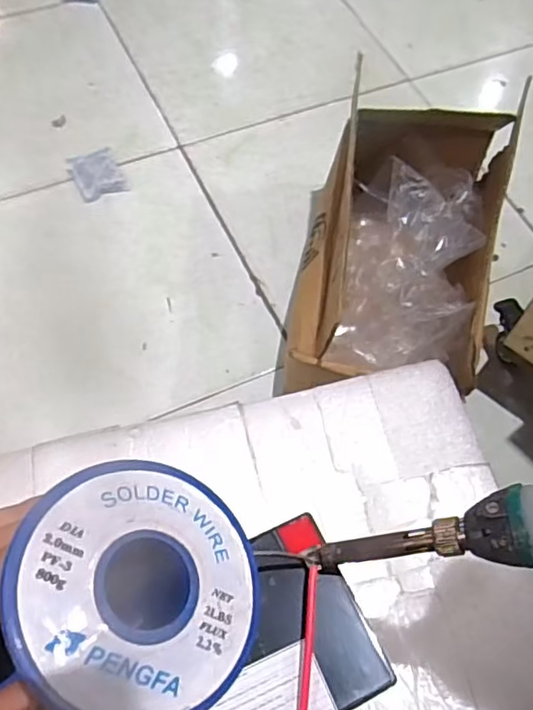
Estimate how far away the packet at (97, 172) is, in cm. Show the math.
Opposite edges: (74, 182), (120, 167)
Physical size: about 6.9 cm
Apparent size = sqrt((120 - 74)^2 + (182 - 167)^2) = 48 px
Focal length: about 600 px
Depth = focal length * physical size / apparent size = 600 * 6.9 / 48 = 86.2 cm
